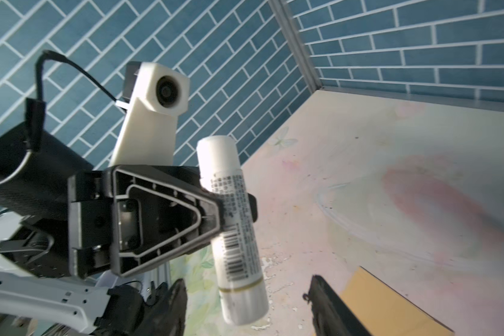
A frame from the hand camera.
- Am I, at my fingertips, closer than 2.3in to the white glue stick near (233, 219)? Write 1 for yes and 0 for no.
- 1
